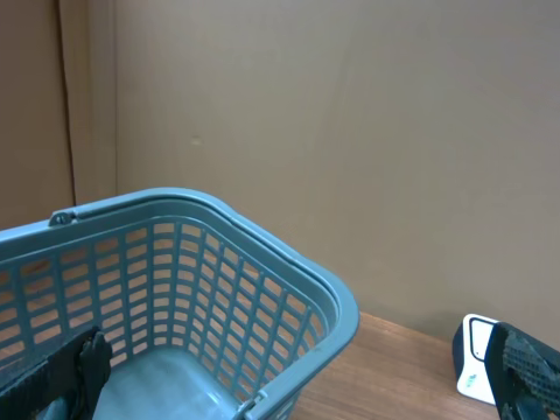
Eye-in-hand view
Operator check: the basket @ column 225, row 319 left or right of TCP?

left

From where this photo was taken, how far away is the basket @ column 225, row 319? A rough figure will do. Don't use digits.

forty-eight centimetres

